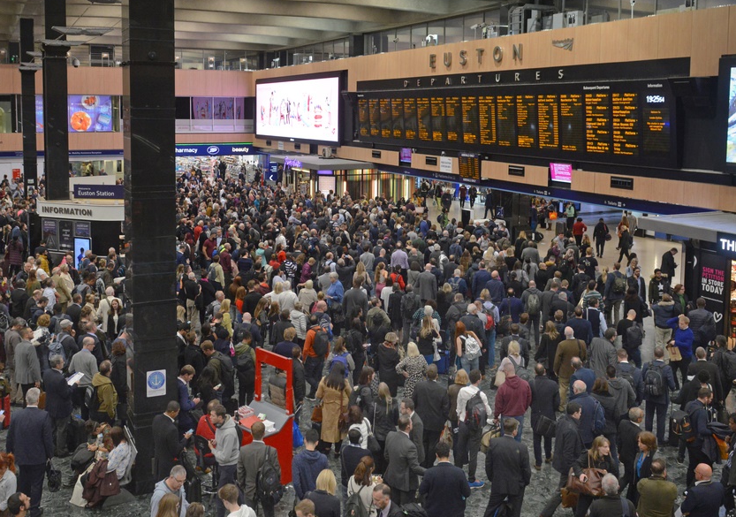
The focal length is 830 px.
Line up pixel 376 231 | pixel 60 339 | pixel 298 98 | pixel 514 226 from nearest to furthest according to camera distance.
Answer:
pixel 60 339 → pixel 376 231 → pixel 514 226 → pixel 298 98

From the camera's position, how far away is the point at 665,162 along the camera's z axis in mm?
16190

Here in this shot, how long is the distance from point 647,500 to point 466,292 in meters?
8.95

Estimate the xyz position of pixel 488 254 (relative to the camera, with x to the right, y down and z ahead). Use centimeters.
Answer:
(235, -9, 1640)

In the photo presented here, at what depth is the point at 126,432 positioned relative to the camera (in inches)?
359

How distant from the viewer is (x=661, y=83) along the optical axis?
52.6ft

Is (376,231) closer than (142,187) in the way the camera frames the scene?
No

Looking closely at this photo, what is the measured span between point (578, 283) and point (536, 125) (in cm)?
533

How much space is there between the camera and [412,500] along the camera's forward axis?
8023 mm

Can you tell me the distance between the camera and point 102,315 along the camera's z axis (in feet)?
43.8

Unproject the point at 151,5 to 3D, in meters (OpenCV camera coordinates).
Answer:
(-2.51, -2.93, 9.53)

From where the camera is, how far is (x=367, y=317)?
522 inches

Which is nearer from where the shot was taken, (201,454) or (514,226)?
(201,454)

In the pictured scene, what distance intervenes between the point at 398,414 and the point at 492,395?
12.7 feet

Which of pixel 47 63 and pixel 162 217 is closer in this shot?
pixel 162 217

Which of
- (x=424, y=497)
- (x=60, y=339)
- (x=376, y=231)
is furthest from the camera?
(x=376, y=231)

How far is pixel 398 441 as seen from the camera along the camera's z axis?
25.6 feet

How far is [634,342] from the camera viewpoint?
41.4 feet

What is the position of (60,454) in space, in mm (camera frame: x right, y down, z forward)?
(-3898, 2487, 10423)

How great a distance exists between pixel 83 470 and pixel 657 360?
23.2ft

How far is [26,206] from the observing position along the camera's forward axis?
25028mm

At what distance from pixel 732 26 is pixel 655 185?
3345 millimetres

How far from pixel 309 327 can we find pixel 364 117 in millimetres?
16963
